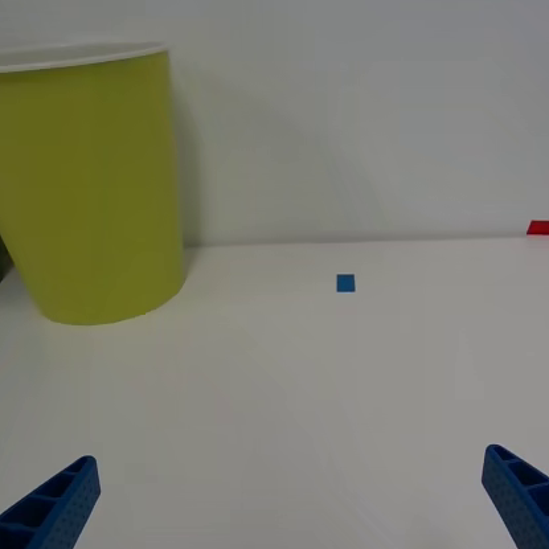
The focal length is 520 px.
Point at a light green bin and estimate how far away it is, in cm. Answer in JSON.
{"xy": [89, 181], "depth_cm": 41.6}
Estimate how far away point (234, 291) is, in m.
0.542
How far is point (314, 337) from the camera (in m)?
0.464
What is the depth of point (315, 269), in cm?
57.6
